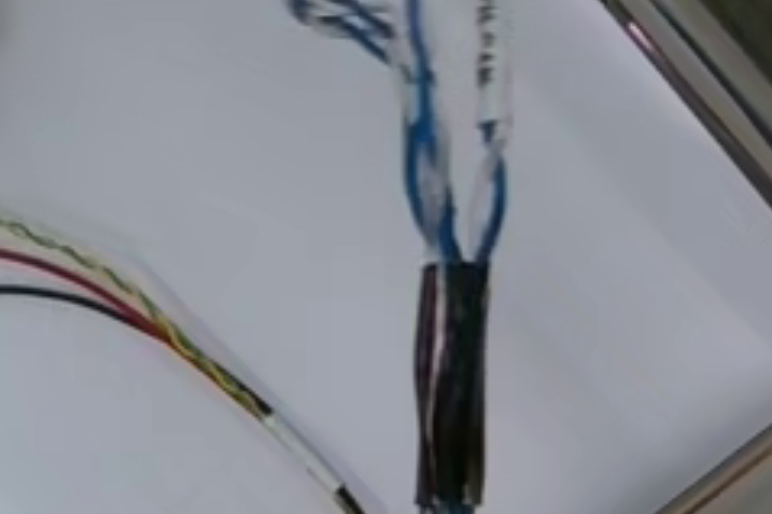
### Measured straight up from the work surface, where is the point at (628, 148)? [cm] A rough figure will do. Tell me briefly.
Its height is 0 centimeters.

